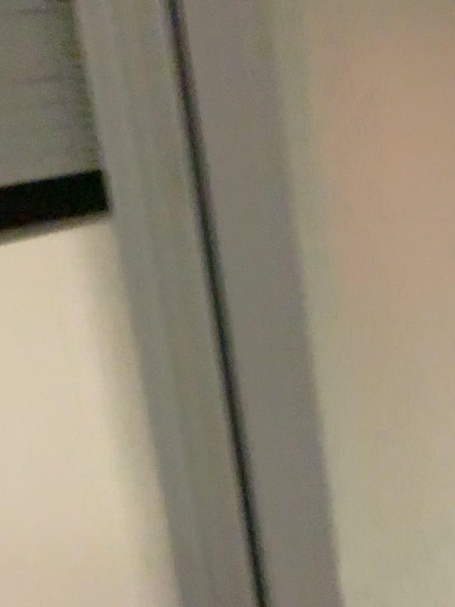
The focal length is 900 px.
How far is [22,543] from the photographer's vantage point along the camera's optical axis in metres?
0.66

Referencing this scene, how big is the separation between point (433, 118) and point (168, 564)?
1.56 ft

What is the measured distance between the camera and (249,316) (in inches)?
22.2

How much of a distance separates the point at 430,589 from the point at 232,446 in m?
0.47

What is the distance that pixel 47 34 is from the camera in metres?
0.61

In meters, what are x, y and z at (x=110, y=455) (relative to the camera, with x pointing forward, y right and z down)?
(0.68, -0.09, 0.12)

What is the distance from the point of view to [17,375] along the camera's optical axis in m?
0.64

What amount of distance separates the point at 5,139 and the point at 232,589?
0.34m

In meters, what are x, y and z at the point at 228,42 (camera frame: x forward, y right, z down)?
(0.53, 0.00, -0.15)

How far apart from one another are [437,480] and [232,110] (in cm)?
55

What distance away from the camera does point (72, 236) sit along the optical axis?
2.15 feet

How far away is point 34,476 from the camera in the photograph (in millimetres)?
654

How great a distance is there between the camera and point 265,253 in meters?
0.57

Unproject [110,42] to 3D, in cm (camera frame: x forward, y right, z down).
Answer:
(55, -7, -16)

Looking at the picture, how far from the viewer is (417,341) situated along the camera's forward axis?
89 centimetres

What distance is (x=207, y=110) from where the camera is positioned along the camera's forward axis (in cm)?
54
